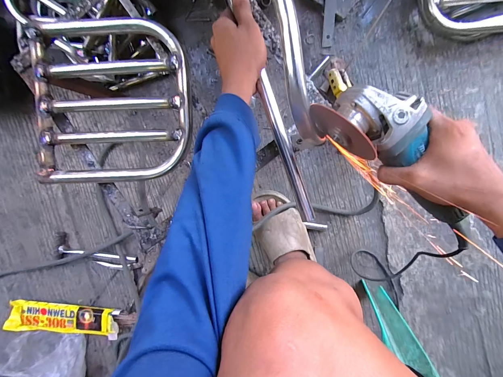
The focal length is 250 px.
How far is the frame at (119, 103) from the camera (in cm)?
38.7
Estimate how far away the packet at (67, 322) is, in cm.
75.7
